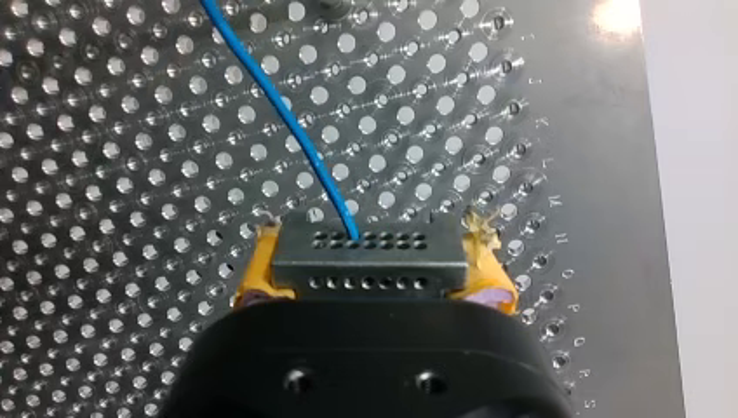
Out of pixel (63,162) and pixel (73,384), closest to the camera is pixel (63,162).
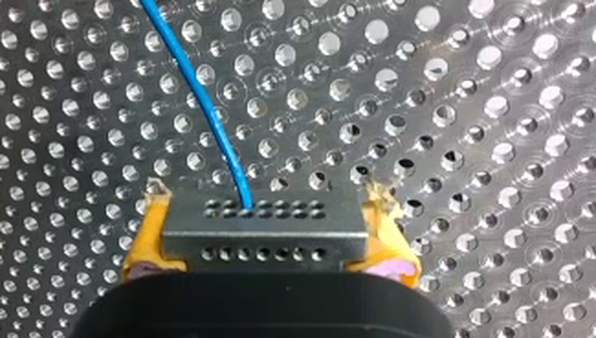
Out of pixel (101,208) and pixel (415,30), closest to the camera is pixel (415,30).
